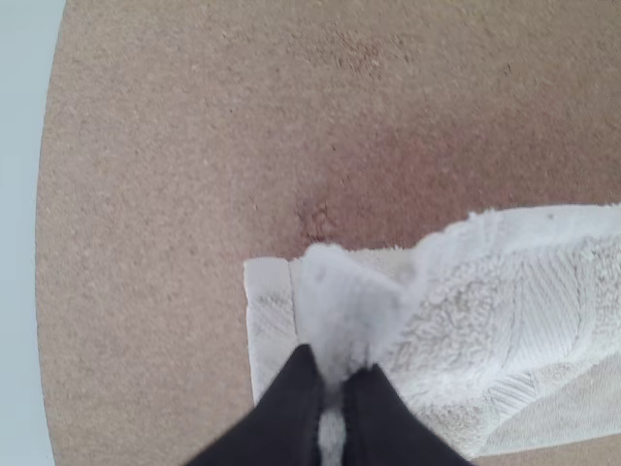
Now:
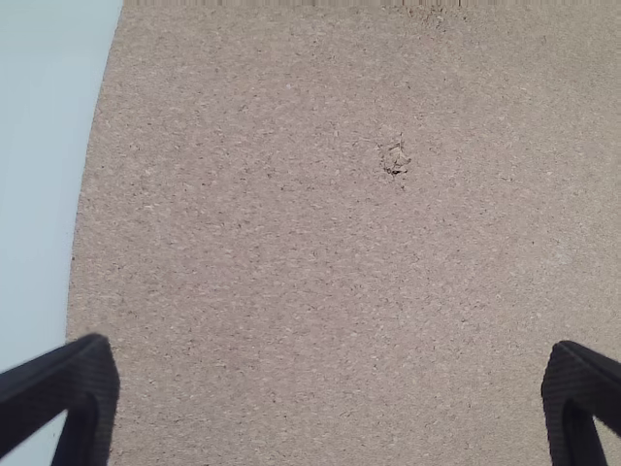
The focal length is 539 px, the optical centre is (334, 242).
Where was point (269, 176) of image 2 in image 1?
[192, 252]
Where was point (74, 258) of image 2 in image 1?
[38, 325]
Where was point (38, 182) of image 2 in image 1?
[1, 259]
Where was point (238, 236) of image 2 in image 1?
[169, 308]
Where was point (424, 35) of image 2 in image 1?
[354, 84]
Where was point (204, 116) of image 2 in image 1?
[129, 197]
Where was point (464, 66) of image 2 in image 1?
[401, 115]
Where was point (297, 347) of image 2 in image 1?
[230, 402]
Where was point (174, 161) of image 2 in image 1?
[107, 241]
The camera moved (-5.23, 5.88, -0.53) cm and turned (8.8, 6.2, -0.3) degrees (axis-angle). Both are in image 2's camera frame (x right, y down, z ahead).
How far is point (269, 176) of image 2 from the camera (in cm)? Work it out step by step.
Match in image 1: (192, 252)
Lens distortion: small
With the camera's turn undone = (192, 252) rotated by (-8.8, -6.2, 0.3) degrees = (124, 337)
Shift in y = 337 - 176 = 161 px
Pixels from centre = 337 - 242 = 95 px
Depth = (focal length × move down - pixels from centre × move ahead) / shift = (539 × 5.88 - 95 × (-0.53)) / 161 = (3169.32 - (-50.35)) / 161 = 3219.67 / 161 = 20.0 cm
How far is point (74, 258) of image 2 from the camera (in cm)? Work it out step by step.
Match in image 1: (38, 325)
Lens distortion: too large to triangulate
Estimated depth ≈ 18.2 cm
